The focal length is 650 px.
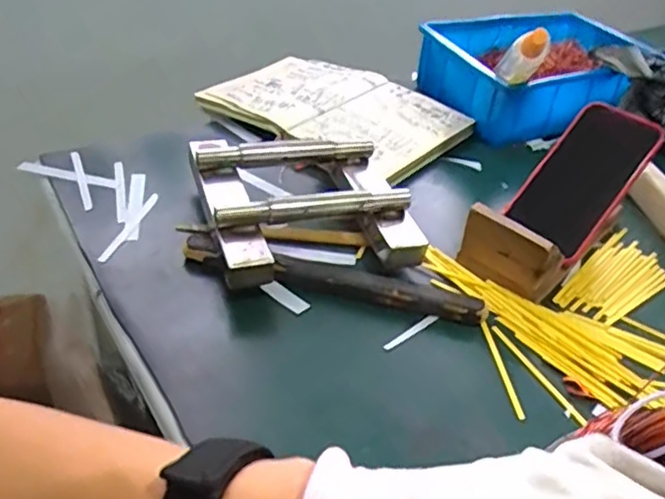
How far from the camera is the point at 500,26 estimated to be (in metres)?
0.904

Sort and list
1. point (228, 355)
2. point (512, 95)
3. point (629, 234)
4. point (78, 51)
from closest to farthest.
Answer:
point (228, 355) < point (629, 234) < point (512, 95) < point (78, 51)

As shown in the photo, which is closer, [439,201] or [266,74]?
[439,201]

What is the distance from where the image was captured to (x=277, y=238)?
0.599 m

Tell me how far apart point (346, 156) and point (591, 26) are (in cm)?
50.7

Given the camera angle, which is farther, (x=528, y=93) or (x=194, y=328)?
(x=528, y=93)

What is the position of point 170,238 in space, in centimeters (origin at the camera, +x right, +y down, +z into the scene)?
(-15.0, -1.0, 60.1)

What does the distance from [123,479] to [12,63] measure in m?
0.997

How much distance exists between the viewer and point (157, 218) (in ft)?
2.049

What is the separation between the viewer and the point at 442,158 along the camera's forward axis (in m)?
0.757

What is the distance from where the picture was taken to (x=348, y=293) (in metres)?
0.544

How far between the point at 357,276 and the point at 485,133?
1.080 ft

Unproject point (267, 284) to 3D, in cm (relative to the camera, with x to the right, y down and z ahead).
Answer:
(-5.4, 2.9, 54.2)

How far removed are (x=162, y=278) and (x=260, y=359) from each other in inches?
4.57

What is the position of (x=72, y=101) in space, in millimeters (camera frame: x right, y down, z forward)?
(-479, -273, 1197)

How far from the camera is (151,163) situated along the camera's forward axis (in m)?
0.685

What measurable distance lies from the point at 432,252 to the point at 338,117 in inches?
9.49

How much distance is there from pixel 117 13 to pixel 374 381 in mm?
826

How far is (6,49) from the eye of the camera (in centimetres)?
102.8

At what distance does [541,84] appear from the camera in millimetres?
765

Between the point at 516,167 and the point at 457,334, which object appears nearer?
the point at 457,334

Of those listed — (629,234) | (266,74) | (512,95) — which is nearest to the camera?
(629,234)

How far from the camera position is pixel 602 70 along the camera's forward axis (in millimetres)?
800
